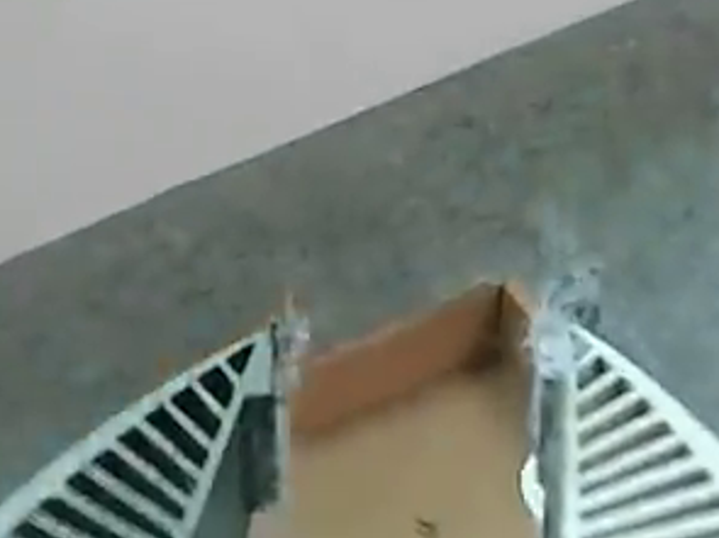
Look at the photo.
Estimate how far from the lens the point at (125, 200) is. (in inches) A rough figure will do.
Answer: ~21 inches
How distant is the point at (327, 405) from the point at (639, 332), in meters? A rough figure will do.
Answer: ~0.13 meters
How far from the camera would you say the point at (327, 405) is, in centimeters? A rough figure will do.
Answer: ~43 centimeters
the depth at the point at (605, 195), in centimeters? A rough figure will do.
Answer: ~51 centimeters
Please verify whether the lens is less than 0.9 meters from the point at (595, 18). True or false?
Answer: true
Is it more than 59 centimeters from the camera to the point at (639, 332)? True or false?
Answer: false
